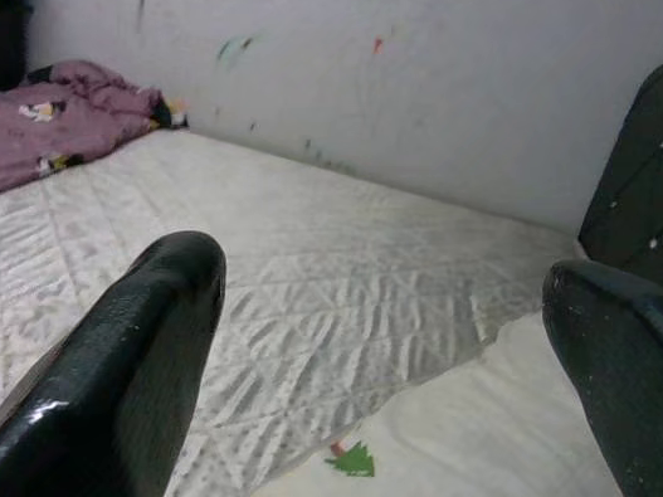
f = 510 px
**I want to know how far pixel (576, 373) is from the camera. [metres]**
roughly 0.090 m

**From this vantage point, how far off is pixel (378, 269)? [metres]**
roughly 1.043 m

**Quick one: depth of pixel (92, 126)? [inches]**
roughly 54.2 in

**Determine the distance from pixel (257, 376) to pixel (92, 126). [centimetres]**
roughly 99.7 cm

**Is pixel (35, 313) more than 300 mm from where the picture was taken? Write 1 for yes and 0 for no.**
1

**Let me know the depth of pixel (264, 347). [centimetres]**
roughly 75.6 cm

